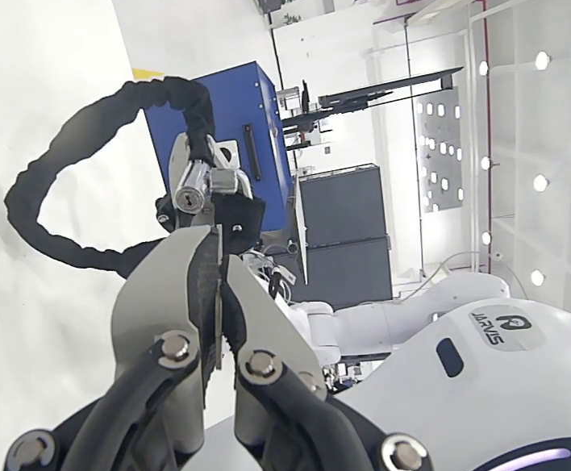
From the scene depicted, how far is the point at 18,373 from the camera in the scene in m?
0.312

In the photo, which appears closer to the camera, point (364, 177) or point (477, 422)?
point (477, 422)

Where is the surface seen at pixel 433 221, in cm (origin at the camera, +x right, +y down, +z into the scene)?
(260.0, -24.0, 734.4)

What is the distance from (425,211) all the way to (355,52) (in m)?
3.138

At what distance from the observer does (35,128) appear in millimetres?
401

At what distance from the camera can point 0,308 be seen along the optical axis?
1.001ft

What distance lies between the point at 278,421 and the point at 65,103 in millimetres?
529

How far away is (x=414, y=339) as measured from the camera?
0.563 metres

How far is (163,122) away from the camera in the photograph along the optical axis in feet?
3.121

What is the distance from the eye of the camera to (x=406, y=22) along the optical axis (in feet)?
24.235

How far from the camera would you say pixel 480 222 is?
732.8 centimetres

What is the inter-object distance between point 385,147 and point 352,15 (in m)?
2.479

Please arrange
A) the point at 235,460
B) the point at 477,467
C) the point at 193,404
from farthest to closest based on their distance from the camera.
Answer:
1. the point at 235,460
2. the point at 477,467
3. the point at 193,404

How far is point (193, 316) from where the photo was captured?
4.11 inches

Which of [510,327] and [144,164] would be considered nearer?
[510,327]

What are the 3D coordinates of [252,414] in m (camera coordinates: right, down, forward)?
(-0.007, 0.041, 0.087)

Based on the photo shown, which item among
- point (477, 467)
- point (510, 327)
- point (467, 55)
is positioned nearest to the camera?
point (477, 467)

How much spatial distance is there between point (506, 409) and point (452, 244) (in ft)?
24.655

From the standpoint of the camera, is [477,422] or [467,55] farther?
[467,55]

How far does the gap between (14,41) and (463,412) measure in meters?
0.634

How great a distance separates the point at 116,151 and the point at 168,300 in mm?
565

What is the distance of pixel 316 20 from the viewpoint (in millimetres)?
7226

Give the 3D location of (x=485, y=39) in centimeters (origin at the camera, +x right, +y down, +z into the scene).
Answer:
(330.2, -323.6, 701.7)
